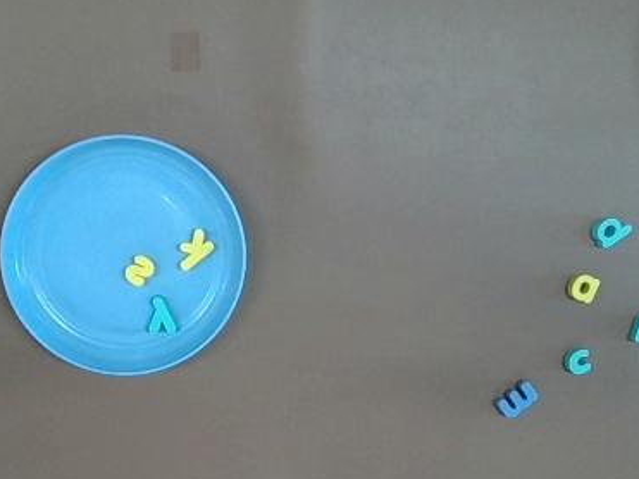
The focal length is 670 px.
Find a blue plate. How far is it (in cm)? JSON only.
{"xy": [117, 199], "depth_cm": 55.0}
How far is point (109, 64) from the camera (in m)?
0.530
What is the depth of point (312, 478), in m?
0.635
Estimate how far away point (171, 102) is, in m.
0.542
